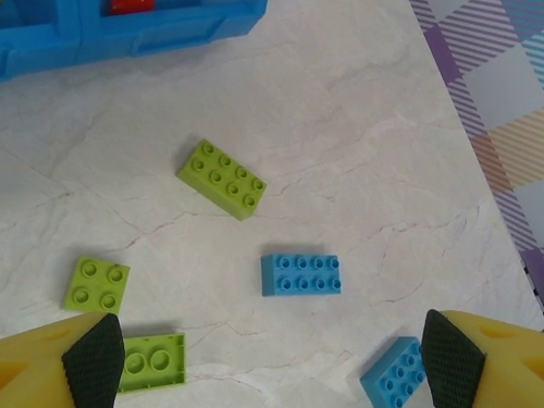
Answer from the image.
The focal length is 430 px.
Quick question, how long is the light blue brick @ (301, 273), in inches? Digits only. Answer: 2.6
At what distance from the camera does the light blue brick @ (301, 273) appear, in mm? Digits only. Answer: 336
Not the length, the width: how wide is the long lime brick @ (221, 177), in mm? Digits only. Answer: 35
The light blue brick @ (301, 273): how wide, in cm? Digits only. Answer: 3.2
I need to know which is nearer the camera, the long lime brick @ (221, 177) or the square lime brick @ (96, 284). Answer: square lime brick
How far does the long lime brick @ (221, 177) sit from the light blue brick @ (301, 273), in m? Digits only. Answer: 0.098
